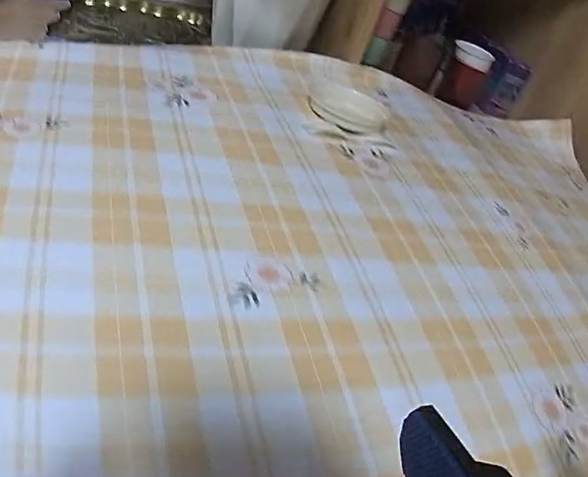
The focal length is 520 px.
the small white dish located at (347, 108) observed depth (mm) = 550
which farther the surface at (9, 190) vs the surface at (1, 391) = surface at (9, 190)
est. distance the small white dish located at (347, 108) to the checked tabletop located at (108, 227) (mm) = 331
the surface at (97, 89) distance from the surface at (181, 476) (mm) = 347
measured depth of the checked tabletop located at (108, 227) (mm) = 301
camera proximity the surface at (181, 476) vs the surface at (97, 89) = surface at (181, 476)
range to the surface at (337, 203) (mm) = 411
